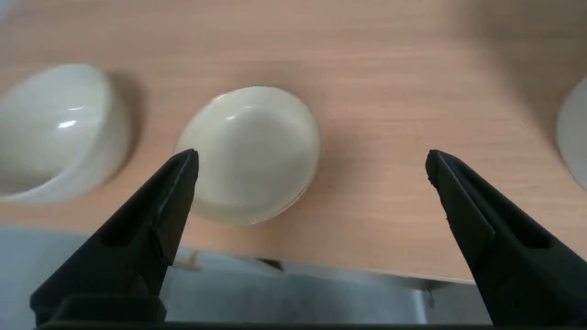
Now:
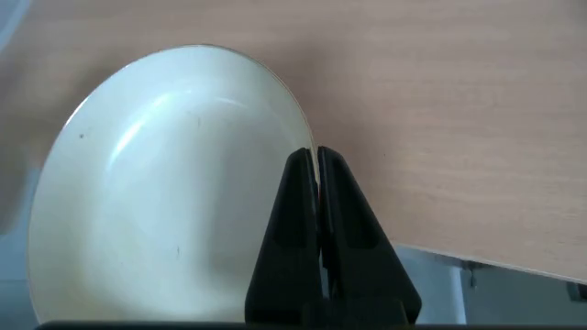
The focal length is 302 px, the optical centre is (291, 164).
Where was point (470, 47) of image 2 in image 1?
[399, 89]
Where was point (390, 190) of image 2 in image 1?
[337, 217]
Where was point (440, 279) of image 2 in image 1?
[404, 302]
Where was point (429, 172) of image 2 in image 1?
[370, 199]
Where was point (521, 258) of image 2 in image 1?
[450, 271]
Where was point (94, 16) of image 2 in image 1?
[48, 59]
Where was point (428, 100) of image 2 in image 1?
[366, 135]
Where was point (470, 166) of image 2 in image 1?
[404, 192]
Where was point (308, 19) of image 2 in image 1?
[259, 65]
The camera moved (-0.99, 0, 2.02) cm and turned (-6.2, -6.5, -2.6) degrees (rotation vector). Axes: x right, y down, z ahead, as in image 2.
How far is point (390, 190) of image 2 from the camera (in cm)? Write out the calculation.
Same point in image 1: (337, 217)
Lens distortion: small
Corrected for the turn = (337, 217) rotated by (6.2, 6.5, 2.6) degrees = (370, 187)
Parallax in x = 370 - 390 = -20 px
Pixels from centre = 370 - 291 = 79 px
Depth = (focal length * move right - pixels from centre * move ahead) / parallax = (302 * (-0.99) - 79 * 2.02) / (-20) = (-298.98 - 159.58) / (-20) = -458.56 / (-20) = 22.9 cm
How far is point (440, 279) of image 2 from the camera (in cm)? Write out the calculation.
Same point in image 1: (404, 302)
Lens distortion: small
Corrected for the turn = (404, 302) rotated by (6.2, 6.5, 2.6) degrees = (433, 275)
Parallax in x = 433 - 440 = -7 px, too small to triangulate
Estimated depth ~ 84.7 cm
